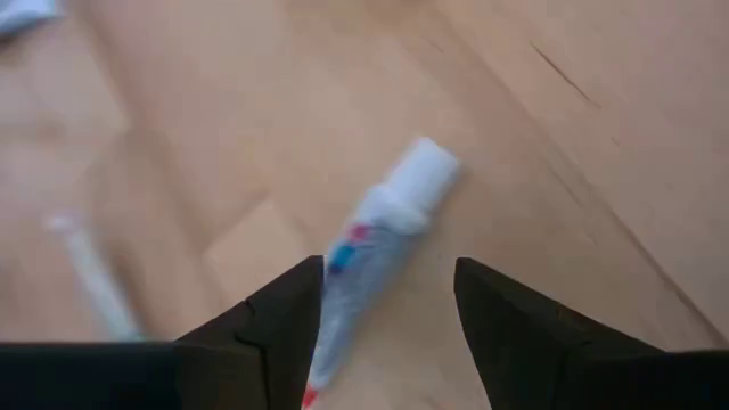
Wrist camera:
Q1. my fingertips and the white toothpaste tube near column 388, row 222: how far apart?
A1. roughly 1.4 centimeters

